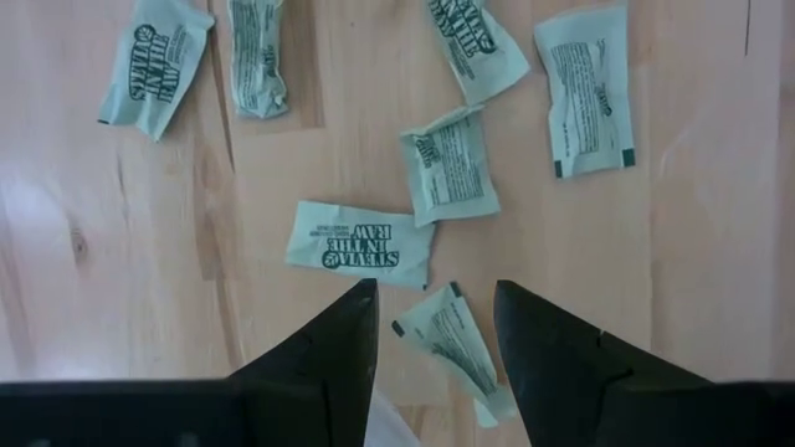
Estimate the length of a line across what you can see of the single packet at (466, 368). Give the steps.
Real span ≈ 6.1 cm
Edges: (421, 301), (501, 420)
Apparent span = √((501 - 421)² + (420 - 301)²) = 143 px
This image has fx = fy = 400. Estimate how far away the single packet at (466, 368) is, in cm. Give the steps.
Distance from the camera = focal length × real span / apparent span = 400 × 6.1 / 143 = 17.1 cm
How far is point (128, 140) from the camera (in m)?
0.181
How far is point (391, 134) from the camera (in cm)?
16.8
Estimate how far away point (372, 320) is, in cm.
8.8
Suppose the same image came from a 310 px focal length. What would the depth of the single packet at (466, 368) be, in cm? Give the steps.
Distance from the camera = focal length × real span / apparent span = 310 × 6.1 / 143 = 13.2 cm
